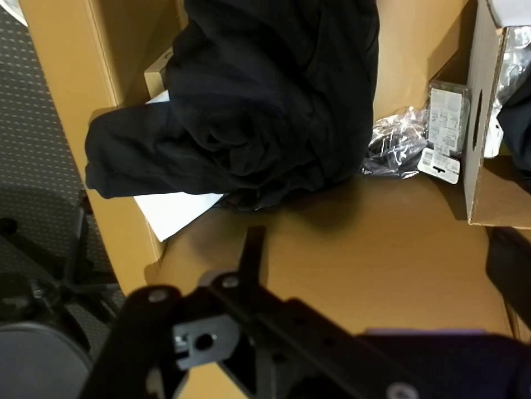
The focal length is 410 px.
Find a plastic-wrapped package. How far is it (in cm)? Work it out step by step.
Pixel: (399, 143)
Edge pixels: (388, 176), (408, 108)
Size in the image = √((408 − 388)² + (176 − 108)²) = 71 px
Physical size ≈ 13.6 cm
Depth = focal length × physical size ÷ size in the image = 410 × 13.6 ÷ 71 = 78.5 cm
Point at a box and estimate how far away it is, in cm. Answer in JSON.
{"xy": [500, 205], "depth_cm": 69.7}
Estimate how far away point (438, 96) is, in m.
0.741
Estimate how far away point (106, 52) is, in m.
0.548
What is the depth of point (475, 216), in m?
0.684
